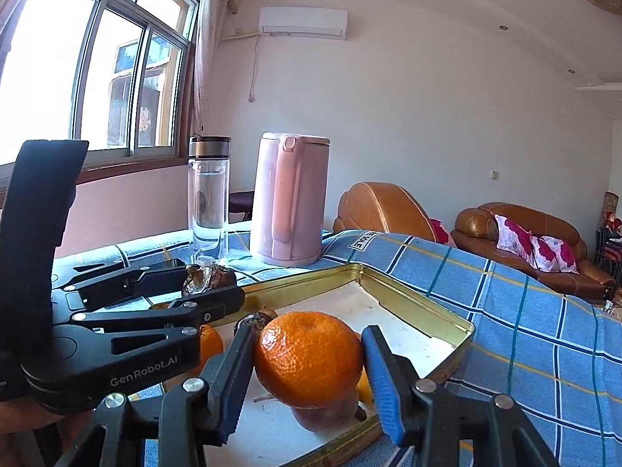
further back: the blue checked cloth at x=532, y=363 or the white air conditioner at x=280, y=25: the white air conditioner
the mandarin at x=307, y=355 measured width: 44 mm
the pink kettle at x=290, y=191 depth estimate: 388 mm
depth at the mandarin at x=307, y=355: 99 mm
